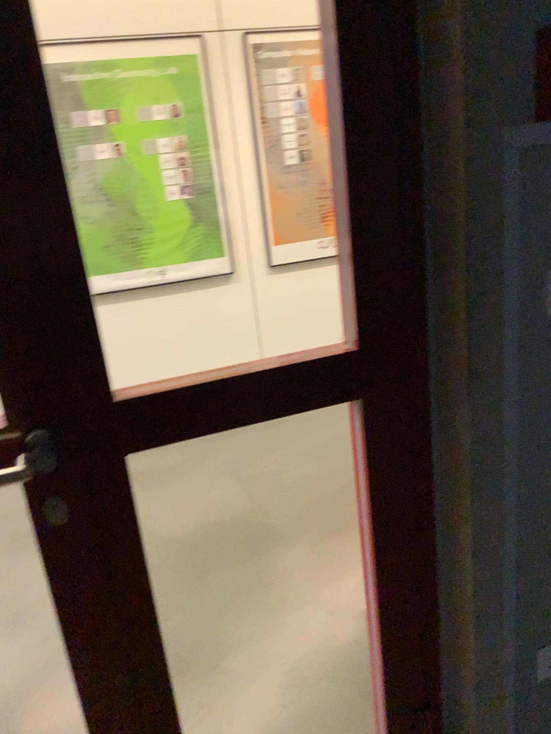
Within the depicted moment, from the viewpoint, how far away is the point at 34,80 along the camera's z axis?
794 mm

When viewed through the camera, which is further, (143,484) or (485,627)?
(143,484)

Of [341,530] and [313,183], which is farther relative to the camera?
[313,183]

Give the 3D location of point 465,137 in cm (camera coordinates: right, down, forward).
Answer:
(29, -34, 92)

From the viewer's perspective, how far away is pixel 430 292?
102 cm

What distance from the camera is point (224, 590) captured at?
7.18 feet

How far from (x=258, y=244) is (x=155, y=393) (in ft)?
9.36

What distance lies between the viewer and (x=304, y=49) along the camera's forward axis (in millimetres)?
3420

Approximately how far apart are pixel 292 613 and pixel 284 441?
1.37 meters

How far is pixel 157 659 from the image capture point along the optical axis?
42.5 inches

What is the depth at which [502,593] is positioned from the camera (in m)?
1.19

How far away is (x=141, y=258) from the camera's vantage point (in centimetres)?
347

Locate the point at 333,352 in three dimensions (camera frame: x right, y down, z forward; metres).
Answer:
(0.10, -0.01, 1.03)

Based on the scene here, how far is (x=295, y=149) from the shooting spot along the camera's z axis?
3633mm

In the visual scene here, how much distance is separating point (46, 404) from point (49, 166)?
13.1 inches

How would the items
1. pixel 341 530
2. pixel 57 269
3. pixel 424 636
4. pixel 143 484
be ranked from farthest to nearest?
pixel 143 484 → pixel 341 530 → pixel 424 636 → pixel 57 269

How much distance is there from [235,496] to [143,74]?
7.44 ft

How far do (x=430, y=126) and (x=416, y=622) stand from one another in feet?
3.05

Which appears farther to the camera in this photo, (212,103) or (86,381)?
(212,103)

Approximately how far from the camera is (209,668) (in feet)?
6.04

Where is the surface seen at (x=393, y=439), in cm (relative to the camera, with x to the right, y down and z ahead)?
(21, 14, 110)

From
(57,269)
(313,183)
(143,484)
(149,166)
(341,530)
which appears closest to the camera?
(57,269)

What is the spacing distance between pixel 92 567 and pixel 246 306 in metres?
2.89
